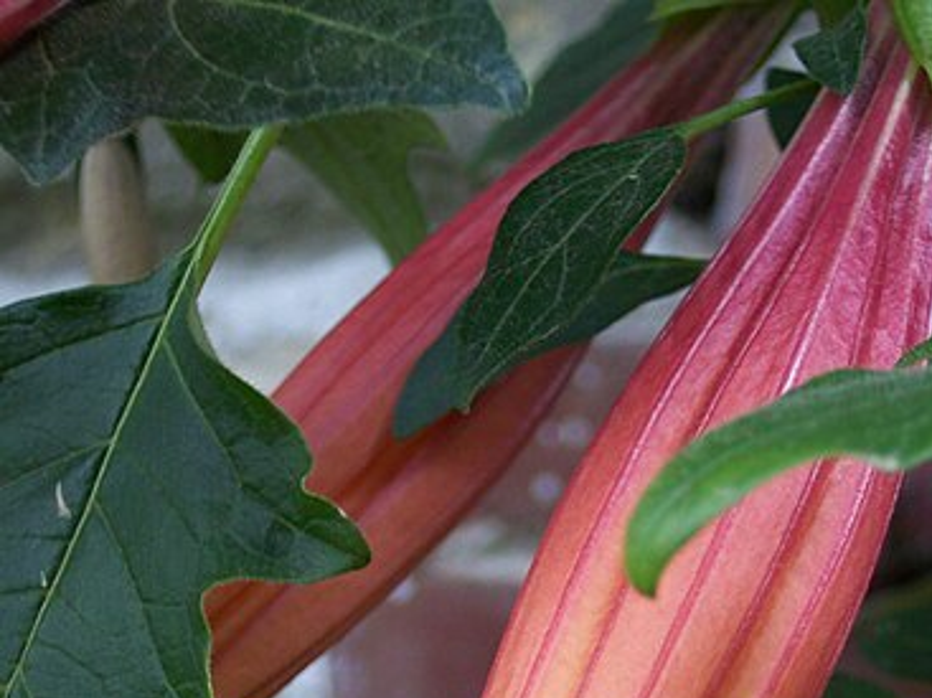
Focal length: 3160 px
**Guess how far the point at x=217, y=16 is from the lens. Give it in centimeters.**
41.7

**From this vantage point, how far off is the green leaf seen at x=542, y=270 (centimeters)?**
43.4

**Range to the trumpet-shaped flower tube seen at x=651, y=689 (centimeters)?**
39.0

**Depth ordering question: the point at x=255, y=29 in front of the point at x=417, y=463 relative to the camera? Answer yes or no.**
yes

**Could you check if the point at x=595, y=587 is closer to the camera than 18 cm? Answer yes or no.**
no

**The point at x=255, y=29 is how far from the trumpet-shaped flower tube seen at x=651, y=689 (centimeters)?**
10.3

